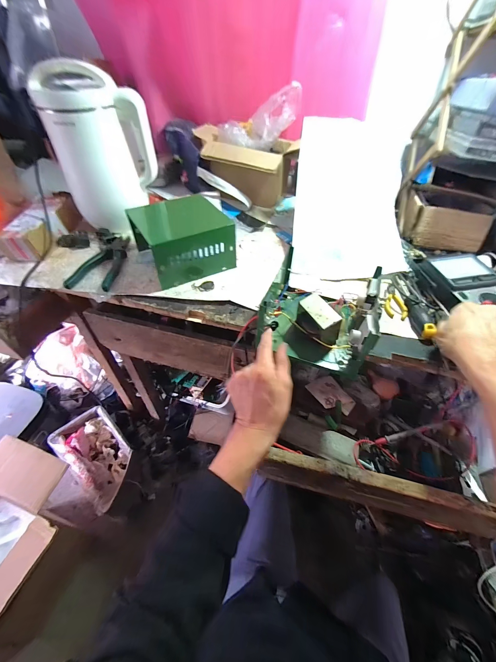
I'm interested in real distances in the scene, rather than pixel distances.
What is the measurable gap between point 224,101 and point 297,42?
0.22 metres

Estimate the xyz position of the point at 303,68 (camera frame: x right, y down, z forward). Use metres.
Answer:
(0.137, -0.653, 0.658)

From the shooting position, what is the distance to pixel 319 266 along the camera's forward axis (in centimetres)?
59.4

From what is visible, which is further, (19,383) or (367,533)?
(19,383)

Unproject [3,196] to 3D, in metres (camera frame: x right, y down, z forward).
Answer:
(-0.597, -0.328, 0.646)

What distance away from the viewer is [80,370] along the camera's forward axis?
108.1cm

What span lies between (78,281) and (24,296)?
0.14 metres

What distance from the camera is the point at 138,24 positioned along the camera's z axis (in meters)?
0.61

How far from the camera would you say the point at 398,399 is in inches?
22.41

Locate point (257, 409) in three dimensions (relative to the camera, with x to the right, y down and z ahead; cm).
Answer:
(1.3, 10.5, 35.5)

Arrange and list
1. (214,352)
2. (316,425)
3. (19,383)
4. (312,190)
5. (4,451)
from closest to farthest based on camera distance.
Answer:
(316,425) → (214,352) → (312,190) → (4,451) → (19,383)

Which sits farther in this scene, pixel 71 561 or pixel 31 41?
pixel 71 561

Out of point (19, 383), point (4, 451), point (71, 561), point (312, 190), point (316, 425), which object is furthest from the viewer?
point (19, 383)

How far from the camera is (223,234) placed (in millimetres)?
522

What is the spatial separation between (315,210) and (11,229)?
0.66 metres

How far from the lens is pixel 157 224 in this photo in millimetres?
719

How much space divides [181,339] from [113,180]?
412 millimetres

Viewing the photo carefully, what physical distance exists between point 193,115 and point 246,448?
917mm

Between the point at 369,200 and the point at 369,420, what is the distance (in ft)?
1.63

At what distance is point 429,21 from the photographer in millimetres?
607

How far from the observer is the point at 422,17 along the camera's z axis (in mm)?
605

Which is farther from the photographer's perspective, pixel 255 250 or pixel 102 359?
pixel 102 359

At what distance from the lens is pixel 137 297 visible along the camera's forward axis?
515mm
